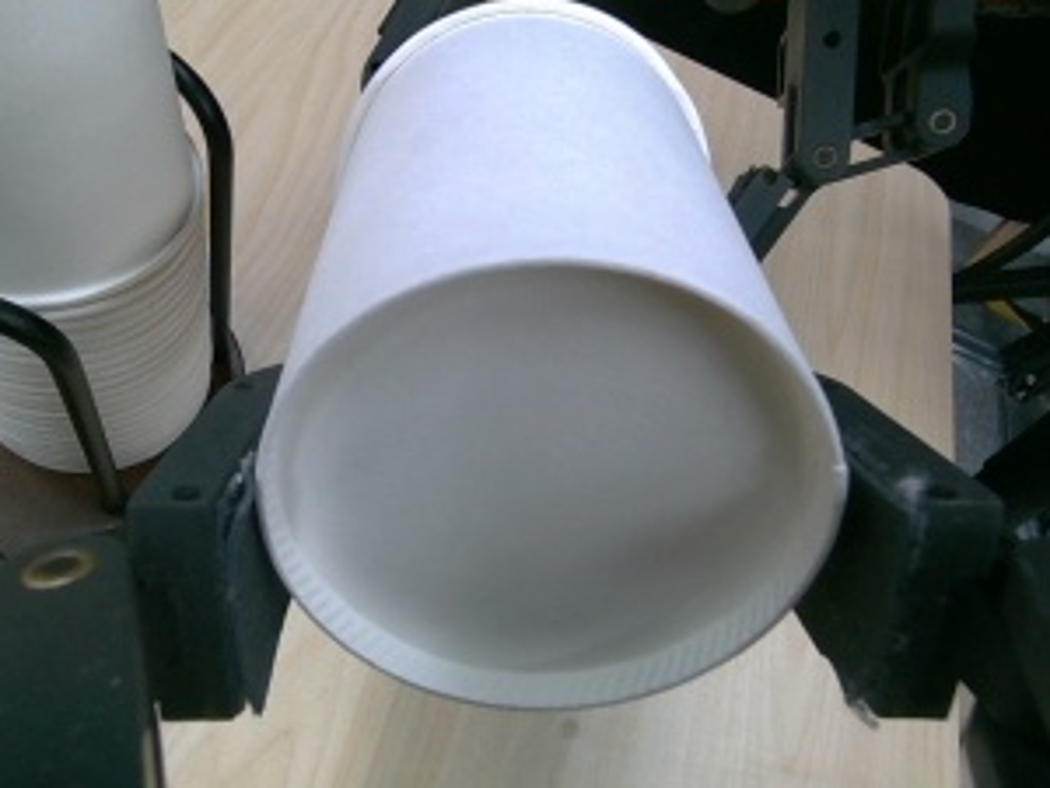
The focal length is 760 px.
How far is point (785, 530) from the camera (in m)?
0.077
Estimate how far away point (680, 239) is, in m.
0.070
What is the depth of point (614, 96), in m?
0.091
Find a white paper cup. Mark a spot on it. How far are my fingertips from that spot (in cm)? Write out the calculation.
Where the fingertips would meet: pixel (520, 418), depth ≈ 11.4 cm
White paper cup: pixel (537, 369), depth ≈ 7.0 cm
Ahead = object depth - fingertip depth = 7.0 - 11.4 = -4.4 cm
Right of the fingertips ≈ -0.2 cm
Down from the fingertips ≈ -0.7 cm
Total distance = √(ahead² + right² + down²) = √((-4.4)² + (-0.2)² + (-0.7)²) = 4.5 cm
